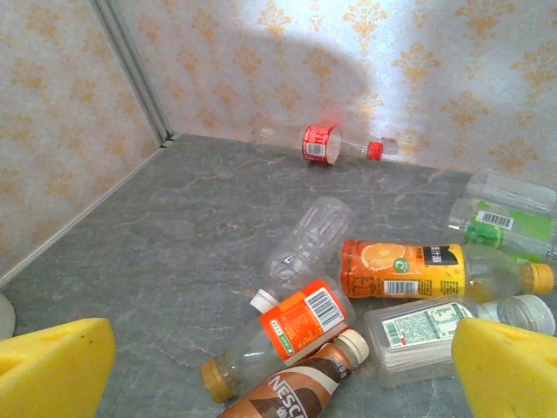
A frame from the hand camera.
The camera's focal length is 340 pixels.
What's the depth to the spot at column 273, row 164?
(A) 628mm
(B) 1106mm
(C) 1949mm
A
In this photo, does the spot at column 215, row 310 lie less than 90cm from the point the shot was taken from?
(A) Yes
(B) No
A
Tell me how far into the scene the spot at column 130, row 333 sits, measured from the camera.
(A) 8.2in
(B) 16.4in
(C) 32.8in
B
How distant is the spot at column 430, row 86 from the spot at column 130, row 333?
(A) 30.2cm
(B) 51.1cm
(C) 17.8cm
B
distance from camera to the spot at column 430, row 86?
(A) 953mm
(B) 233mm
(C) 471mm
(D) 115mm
C
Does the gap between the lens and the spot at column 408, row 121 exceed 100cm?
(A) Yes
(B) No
B
